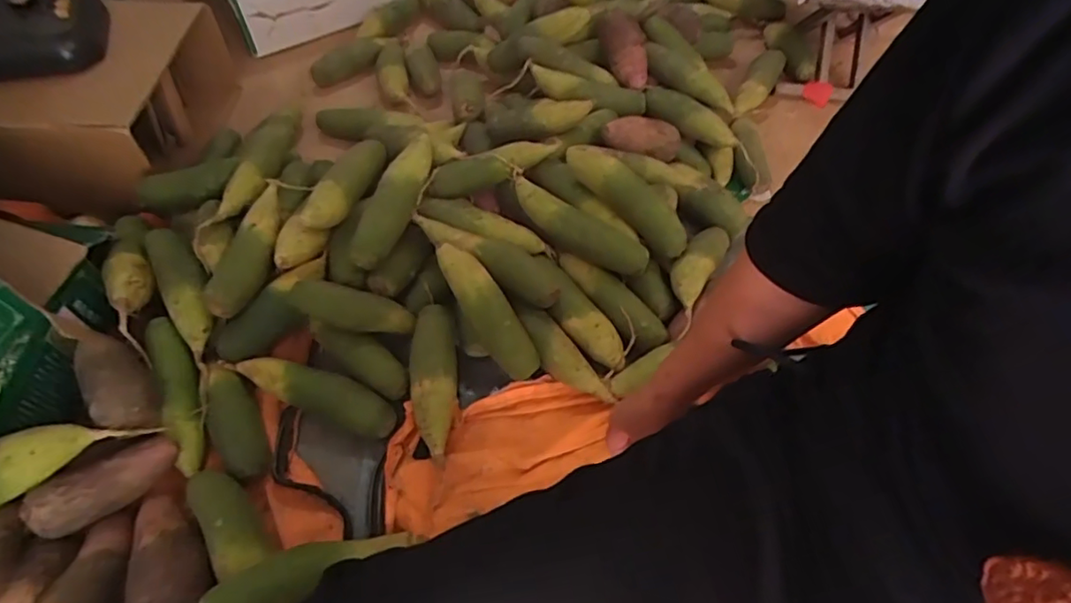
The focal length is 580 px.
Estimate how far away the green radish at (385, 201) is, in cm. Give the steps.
Opposite edges: (427, 134), (361, 267)
Real size ≈ 20.5 cm
Apparent size = √((427 − 361)² + (267 − 134)²) = 148 px
Depth = focal length × real size ÷ apparent size = 580 × 20.5 ÷ 148 = 80.3 cm
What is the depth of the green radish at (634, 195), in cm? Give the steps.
Opposite edges: (572, 146), (683, 251)
Real size ≈ 22.4 cm
Apparent size = √((683 − 572)² + (251 − 146)²) = 153 px
Depth = focal length × real size ÷ apparent size = 580 × 22.4 ÷ 153 = 84.9 cm
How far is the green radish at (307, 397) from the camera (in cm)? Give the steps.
Opposite edges: (239, 362), (392, 430)
Real size ≈ 21.5 cm
Apparent size = √((392 − 239)² + (430 − 362)²) = 167 px
Depth = focal length × real size ÷ apparent size = 580 × 21.5 ÷ 167 = 74.7 cm
